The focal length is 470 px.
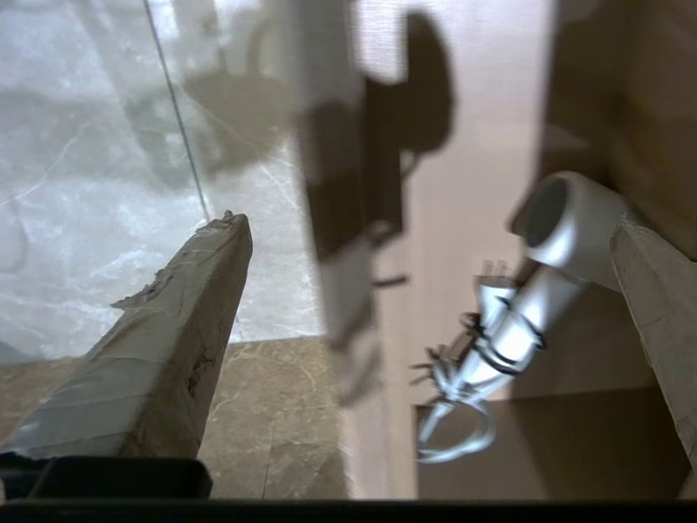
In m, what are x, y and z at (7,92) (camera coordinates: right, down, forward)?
(-0.373, -0.186, 0.557)

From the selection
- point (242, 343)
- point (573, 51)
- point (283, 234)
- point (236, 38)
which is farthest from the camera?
point (242, 343)

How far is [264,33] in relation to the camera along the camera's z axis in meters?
0.518

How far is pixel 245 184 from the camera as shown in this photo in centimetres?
61.6

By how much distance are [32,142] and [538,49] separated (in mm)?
572

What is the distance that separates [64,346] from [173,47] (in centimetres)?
51.2

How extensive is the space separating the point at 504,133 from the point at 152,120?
0.423 meters

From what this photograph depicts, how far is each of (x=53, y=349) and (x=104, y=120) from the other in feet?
1.358

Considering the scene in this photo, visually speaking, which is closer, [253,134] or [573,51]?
[573,51]

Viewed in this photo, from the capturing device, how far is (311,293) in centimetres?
71.9

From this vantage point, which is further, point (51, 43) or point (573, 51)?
point (51, 43)

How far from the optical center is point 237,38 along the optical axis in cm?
52.1

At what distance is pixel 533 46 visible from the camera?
0.955ft

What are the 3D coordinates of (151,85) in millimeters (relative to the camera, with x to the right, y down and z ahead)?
(-218, -197, 549)

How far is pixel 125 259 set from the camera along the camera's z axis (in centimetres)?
68.5

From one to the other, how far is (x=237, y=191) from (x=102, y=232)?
19.4cm

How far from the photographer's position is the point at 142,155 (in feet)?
1.949

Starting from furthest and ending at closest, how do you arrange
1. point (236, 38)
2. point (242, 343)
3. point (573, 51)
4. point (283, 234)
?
point (242, 343), point (283, 234), point (236, 38), point (573, 51)

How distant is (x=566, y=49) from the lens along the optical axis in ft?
0.956

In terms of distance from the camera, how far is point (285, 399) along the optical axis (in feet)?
2.265

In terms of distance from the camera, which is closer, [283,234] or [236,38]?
[236,38]

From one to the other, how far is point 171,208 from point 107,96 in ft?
0.484

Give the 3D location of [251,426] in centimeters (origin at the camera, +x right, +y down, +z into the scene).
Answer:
(-13.4, 23.0, 67.4)
